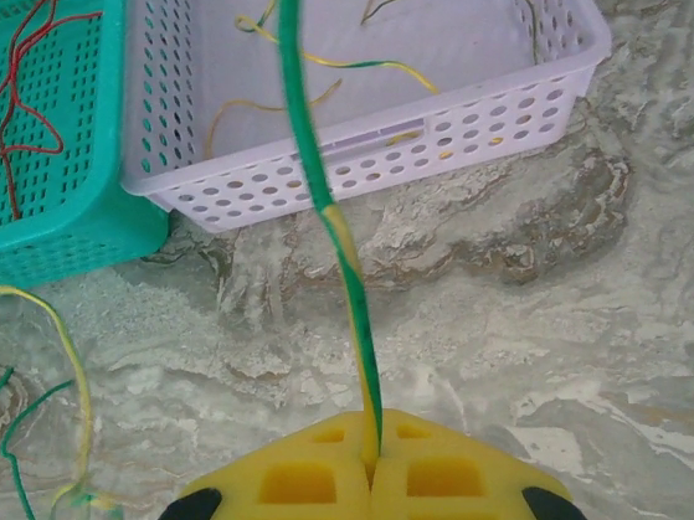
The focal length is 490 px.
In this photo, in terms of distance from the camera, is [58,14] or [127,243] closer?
[127,243]

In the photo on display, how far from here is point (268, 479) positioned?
0.07 meters

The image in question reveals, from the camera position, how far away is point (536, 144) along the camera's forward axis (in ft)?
0.94

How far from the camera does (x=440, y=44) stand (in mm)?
341

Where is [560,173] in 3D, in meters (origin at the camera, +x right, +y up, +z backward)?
(0.129, 0.052, -0.286)

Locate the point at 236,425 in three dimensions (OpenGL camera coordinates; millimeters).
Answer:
(-62, -93, -277)

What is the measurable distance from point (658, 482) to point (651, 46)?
262 millimetres

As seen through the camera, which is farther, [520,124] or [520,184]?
[520,184]

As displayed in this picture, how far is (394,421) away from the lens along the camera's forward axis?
86 mm

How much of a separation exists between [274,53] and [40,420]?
0.986 feet

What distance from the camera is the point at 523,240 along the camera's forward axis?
10.86 inches

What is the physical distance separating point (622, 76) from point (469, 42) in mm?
103

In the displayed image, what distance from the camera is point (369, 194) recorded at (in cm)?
31.3

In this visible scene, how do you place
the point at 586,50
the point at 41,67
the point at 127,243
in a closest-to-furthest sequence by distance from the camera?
the point at 586,50 < the point at 127,243 < the point at 41,67

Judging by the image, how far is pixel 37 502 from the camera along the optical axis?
28.9 centimetres

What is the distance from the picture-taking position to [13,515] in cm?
28.9

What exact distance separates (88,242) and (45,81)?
24.1 centimetres
